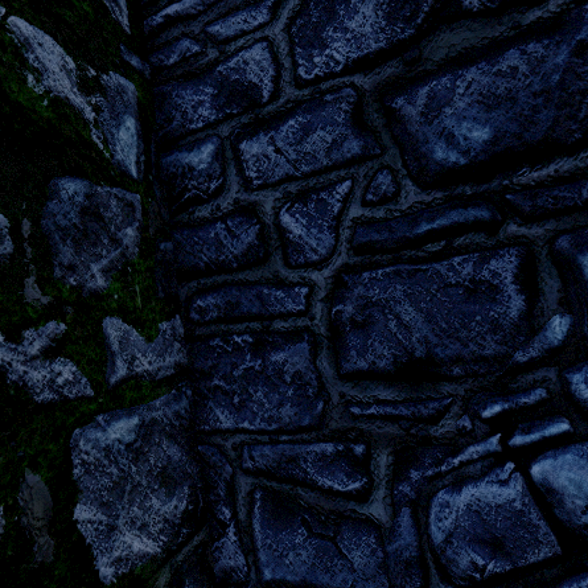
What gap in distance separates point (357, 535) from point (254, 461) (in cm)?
60

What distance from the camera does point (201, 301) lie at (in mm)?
2315

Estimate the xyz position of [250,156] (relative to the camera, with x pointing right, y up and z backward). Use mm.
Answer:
(-236, 715, -2218)

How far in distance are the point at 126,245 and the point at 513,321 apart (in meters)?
1.76

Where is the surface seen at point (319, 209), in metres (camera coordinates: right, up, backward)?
(0.11, 0.41, -2.08)

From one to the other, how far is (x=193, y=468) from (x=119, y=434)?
0.60 metres

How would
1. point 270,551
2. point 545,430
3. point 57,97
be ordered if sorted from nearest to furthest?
point 545,430 < point 57,97 < point 270,551

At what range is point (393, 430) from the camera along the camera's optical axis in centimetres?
195

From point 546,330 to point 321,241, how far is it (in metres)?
1.00

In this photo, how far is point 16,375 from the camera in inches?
55.2

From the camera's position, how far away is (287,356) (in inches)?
84.0

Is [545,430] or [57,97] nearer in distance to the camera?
[545,430]

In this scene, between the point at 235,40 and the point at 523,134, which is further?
the point at 235,40

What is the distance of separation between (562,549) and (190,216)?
2.19 metres

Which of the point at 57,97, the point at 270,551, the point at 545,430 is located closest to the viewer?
the point at 545,430

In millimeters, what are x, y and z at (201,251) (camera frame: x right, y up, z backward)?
(-520, 232, -2317)

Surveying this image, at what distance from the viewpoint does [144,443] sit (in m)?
1.93

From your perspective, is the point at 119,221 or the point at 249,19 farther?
the point at 249,19

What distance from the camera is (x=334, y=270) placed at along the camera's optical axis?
2053mm

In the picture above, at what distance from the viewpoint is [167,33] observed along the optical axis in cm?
241

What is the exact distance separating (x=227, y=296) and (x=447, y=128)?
129 centimetres

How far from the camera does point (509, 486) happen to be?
1663 millimetres

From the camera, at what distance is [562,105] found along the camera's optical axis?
175cm
